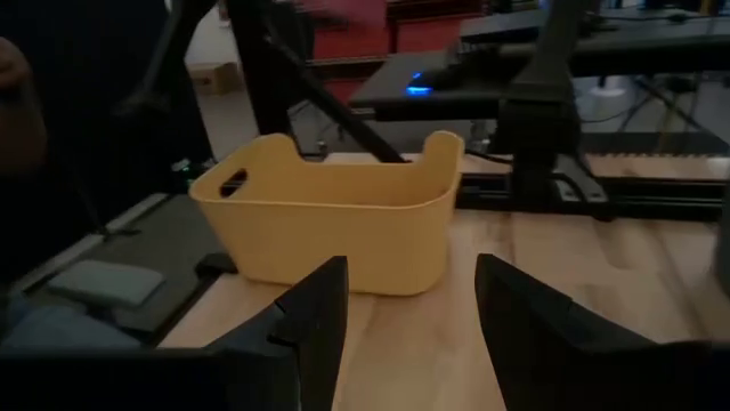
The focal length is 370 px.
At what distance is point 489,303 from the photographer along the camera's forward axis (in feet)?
0.297

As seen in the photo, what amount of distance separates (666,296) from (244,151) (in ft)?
1.575

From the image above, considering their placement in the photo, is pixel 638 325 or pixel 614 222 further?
pixel 614 222

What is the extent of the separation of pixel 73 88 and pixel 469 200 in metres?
2.303

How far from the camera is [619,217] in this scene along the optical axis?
45.6 centimetres

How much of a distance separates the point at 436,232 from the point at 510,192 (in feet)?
0.710

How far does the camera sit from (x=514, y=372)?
0.259 ft

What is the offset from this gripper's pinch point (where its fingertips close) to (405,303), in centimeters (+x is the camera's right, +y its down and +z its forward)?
(2.7, 7.9, 26.6)

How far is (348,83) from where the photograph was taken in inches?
95.03

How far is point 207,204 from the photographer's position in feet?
1.177

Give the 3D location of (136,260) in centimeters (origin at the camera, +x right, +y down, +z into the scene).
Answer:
(-120.7, 27.9, 191.1)

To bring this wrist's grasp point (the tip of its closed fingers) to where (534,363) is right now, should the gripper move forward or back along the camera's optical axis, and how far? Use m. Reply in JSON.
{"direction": "back", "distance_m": 0.038}

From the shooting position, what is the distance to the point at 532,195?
1.580ft

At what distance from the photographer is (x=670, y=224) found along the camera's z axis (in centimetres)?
43.3

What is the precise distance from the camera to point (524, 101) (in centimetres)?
42.5

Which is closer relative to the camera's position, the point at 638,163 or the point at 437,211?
the point at 437,211

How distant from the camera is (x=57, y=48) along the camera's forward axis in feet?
6.020

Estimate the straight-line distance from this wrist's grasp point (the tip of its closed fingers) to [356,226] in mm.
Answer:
217

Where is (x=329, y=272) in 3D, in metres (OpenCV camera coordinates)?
(-0.010, 0.016, 0.093)

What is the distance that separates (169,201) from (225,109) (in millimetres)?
1717

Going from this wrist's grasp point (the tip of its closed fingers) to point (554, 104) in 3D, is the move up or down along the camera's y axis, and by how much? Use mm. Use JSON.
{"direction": "up", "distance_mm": 133}

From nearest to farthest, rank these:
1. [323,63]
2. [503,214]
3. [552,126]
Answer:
[552,126], [503,214], [323,63]

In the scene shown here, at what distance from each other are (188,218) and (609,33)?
7.358 ft

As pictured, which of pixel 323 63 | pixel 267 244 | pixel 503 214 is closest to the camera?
pixel 267 244

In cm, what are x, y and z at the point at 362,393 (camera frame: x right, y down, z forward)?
(-0.5, 14.9, 29.6)

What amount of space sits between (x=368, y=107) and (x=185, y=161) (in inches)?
15.57

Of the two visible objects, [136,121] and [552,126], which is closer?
[552,126]
